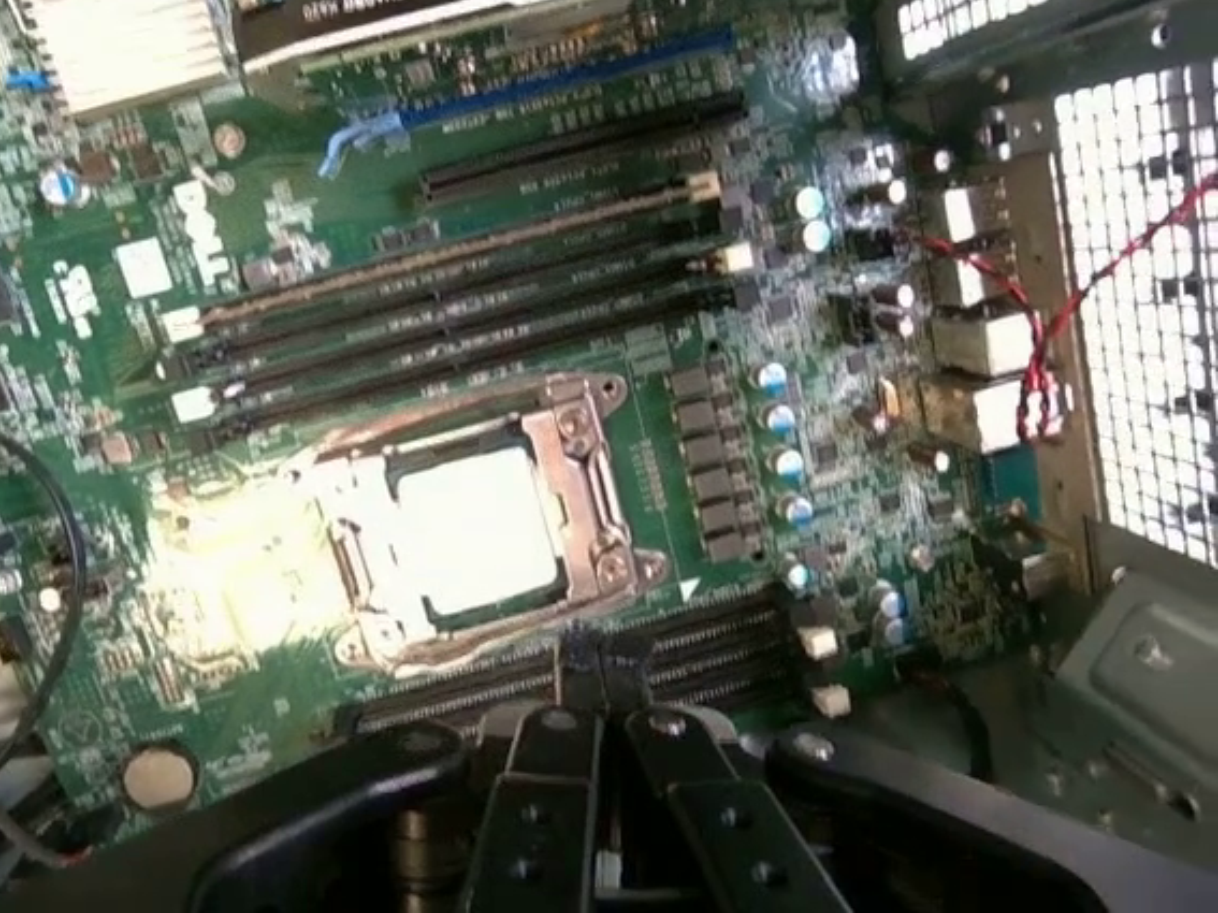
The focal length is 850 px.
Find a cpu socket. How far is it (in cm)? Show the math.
Pixel: (471, 510)
Edge pixels: (336, 559), (616, 490)
Span in pixels = √((616 − 336)² + (559 − 490)²) = 288 px
Physical span ≈ 8.2 cm
Distance from the camera = focal length × physical span / span in pixels = 850 × 8.2 / 288 = 24.2 cm
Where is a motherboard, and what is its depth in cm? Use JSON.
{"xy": [370, 366], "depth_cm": 23.5}
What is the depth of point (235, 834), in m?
0.08
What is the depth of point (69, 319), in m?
0.23
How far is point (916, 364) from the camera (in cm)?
25.0
